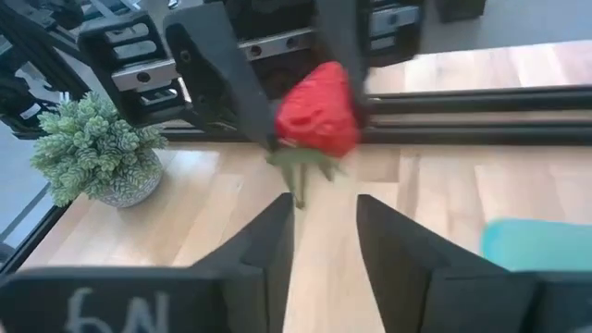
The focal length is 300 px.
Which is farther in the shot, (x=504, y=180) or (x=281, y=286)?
(x=504, y=180)

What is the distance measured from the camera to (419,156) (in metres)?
0.345

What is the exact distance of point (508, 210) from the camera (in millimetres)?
279

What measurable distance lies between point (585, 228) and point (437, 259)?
221 millimetres

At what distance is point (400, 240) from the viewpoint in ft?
0.236

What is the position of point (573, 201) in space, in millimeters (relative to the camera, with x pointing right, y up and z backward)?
(251, -32, -268)

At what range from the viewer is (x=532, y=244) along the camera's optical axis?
0.201m

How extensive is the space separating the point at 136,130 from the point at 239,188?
0.136 metres

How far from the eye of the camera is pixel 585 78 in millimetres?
353

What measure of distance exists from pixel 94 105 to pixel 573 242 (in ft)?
1.487

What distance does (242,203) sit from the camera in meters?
0.368

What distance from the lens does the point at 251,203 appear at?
36.3cm

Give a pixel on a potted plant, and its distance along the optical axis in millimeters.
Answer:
(93, 153), 318 millimeters

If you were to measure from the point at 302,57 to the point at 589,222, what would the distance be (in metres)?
0.282

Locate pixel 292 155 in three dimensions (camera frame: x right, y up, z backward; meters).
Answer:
(-0.001, 0.004, -0.110)

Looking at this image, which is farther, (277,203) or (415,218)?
(415,218)

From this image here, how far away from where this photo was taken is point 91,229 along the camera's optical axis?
0.404 m

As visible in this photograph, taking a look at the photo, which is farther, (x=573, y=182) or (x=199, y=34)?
(x=573, y=182)
